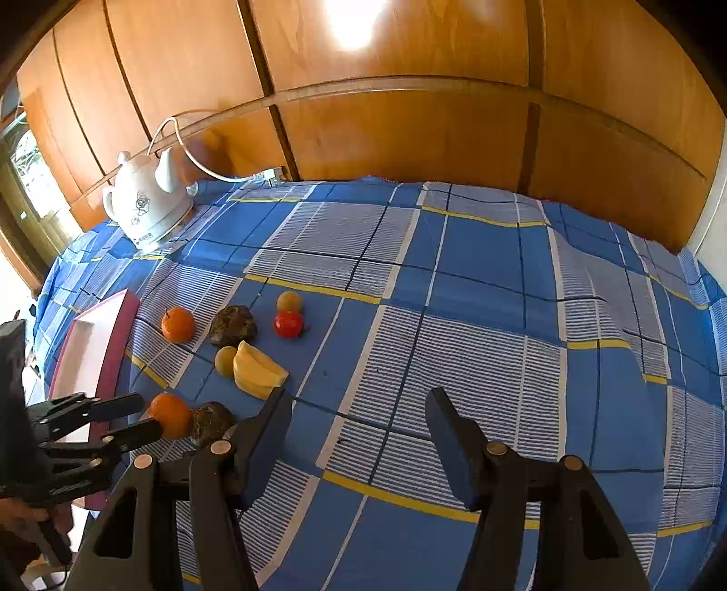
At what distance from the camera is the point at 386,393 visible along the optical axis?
0.206 metres

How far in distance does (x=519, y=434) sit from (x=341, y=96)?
1.496 feet

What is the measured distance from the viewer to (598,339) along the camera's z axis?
182 millimetres

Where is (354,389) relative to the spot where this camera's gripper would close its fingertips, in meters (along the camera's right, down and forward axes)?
(-0.004, 0.019, 0.084)

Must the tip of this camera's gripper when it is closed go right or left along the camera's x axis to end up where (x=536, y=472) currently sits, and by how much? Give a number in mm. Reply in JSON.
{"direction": "right", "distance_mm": 52}

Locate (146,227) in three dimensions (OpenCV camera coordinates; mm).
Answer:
(-376, -161, 375)

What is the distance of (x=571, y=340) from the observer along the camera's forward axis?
0.200m

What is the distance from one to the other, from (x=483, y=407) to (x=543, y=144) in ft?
1.172

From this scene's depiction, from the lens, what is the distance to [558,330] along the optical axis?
21.0 cm

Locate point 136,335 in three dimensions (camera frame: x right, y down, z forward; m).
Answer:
(-0.268, 0.022, 0.261)

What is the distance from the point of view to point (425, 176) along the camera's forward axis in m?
0.385

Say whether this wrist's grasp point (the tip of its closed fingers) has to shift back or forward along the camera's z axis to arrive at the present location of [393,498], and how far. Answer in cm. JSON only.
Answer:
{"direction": "forward", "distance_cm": 3.0}

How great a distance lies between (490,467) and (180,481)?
8.8 cm

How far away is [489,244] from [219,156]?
20.65 inches

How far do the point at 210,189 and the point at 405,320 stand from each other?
1.747ft

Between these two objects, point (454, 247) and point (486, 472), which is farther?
point (454, 247)

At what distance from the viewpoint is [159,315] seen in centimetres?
28.6

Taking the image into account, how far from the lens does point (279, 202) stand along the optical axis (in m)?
0.399

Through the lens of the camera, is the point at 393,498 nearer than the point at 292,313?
Yes

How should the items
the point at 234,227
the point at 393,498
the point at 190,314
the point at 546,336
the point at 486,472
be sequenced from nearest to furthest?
the point at 486,472 → the point at 393,498 → the point at 546,336 → the point at 190,314 → the point at 234,227

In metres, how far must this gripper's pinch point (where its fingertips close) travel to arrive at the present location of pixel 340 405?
0.085

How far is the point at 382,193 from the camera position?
14.33 inches

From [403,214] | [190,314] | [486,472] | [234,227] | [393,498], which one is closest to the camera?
[486,472]

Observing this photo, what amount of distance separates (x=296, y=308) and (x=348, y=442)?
0.130m

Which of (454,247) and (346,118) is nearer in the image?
(454,247)

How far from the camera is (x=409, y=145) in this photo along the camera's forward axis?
1.151 feet

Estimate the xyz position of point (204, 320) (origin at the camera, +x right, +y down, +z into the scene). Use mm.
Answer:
(-173, 3, 282)
